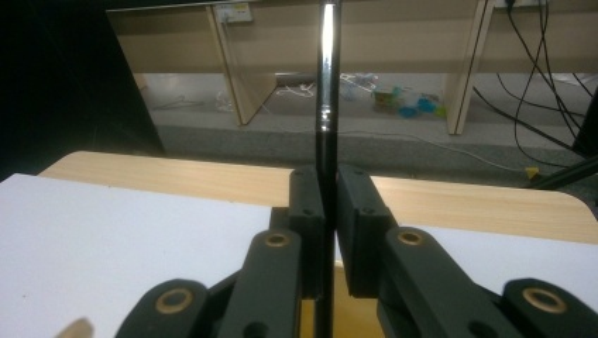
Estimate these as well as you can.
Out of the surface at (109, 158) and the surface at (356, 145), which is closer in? surface at (109, 158)
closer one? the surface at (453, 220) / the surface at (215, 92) surface at (453, 220)
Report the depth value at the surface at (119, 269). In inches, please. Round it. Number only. 12
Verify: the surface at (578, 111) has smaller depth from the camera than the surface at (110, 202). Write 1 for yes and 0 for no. 0
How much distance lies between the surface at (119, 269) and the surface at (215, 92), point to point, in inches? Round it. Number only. 79
